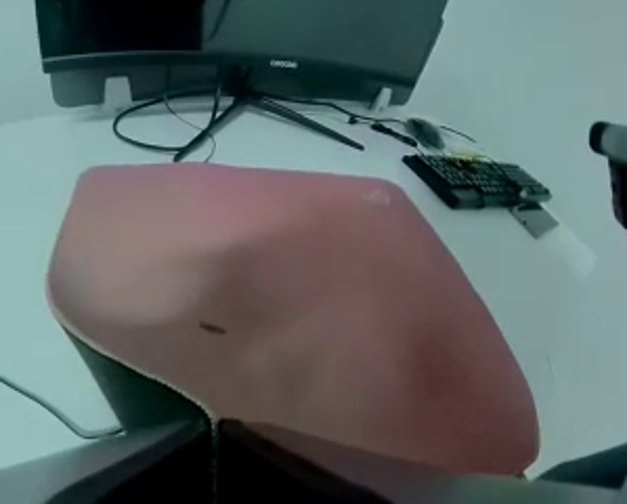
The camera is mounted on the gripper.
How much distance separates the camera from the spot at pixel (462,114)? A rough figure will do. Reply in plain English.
The spot at pixel (462,114) sits 92 cm from the camera.
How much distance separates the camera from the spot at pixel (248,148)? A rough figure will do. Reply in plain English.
The depth of the spot at pixel (248,148) is 43 cm.
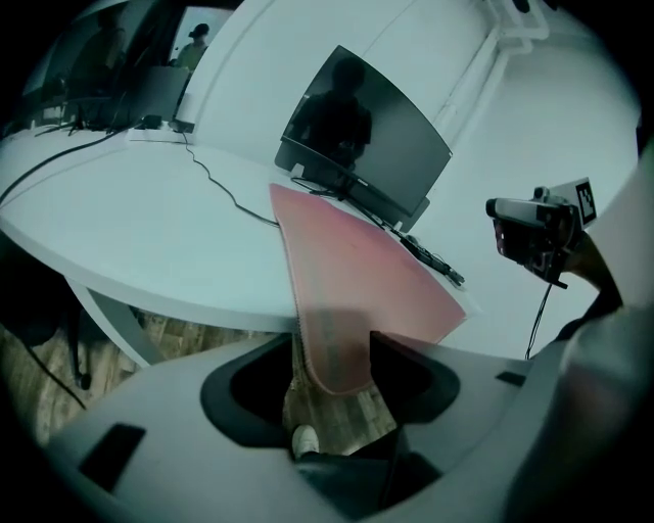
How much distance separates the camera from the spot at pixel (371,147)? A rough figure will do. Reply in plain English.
The spot at pixel (371,147) sits 44 cm from the camera.
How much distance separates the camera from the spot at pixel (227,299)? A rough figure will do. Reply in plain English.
The depth of the spot at pixel (227,299) is 8 cm.
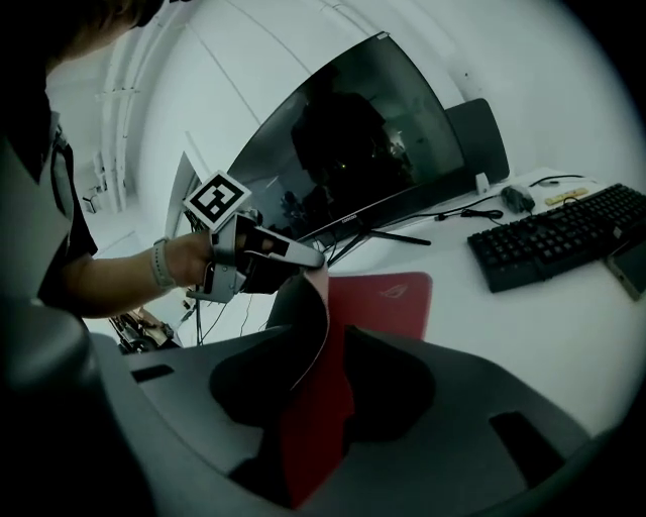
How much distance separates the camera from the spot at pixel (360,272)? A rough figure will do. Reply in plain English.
The spot at pixel (360,272) sits 36 cm from the camera.
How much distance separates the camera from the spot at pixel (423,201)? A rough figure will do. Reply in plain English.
The depth of the spot at pixel (423,201) is 40 cm.
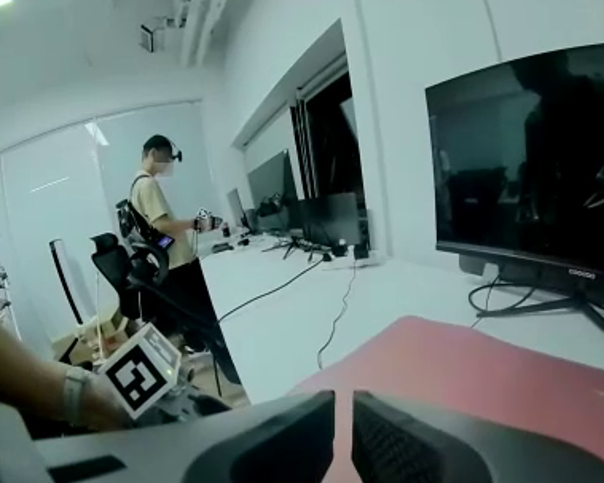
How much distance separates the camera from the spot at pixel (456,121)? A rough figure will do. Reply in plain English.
The spot at pixel (456,121) sits 40 cm from the camera.
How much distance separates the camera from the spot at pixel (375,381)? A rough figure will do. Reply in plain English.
The depth of the spot at pixel (375,381) is 29 cm.
